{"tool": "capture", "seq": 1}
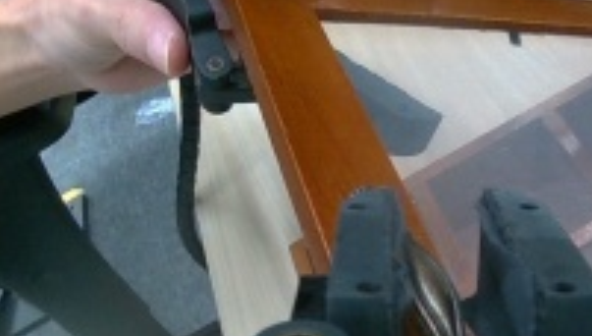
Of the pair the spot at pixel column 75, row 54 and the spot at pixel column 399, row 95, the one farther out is the spot at pixel column 75, row 54.
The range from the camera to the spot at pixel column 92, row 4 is 249 mm.
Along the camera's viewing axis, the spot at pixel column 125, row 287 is 563 mm out.
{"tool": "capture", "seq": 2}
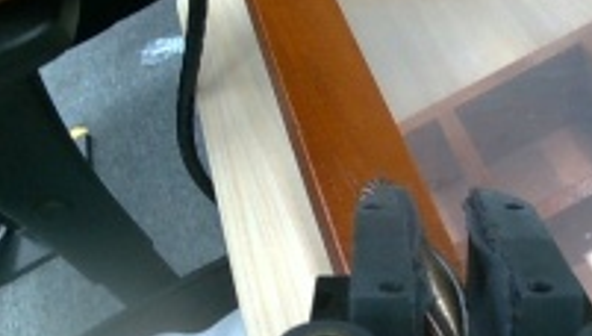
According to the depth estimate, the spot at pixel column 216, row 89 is 417 mm from the camera.
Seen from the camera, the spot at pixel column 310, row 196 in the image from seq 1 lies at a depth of 142 mm.
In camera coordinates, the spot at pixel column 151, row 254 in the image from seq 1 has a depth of 1463 mm.
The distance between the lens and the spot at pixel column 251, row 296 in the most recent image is 318 mm.
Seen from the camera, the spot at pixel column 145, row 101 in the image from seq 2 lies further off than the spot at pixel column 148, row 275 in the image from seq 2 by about 1083 mm.
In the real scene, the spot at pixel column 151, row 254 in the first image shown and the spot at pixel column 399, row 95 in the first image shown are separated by 1338 mm, point to point.
